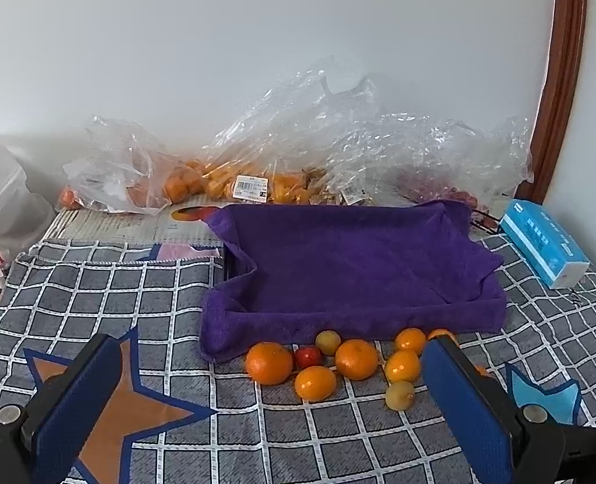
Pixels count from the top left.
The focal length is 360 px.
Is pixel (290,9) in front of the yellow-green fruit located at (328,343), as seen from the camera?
no

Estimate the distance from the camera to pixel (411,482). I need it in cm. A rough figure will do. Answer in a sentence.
Seen from the camera, pixel (411,482) lies at a depth of 23 centimetres.

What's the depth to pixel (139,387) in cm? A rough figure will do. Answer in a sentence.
Pixel (139,387) is at a depth of 28 centimetres.

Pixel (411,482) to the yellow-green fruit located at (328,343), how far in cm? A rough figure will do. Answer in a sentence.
Pixel (411,482) and the yellow-green fruit located at (328,343) sit about 15 centimetres from each other.

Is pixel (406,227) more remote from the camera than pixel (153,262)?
yes

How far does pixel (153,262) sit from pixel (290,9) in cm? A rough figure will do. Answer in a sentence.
The straight-line distance between pixel (290,9) and pixel (153,262) is 44 centimetres.

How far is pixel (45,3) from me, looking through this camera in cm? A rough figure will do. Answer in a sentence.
The camera depth at pixel (45,3) is 40 centimetres.

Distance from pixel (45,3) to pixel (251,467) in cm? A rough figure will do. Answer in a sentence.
The distance from pixel (251,467) to pixel (45,3) is 72 centimetres.

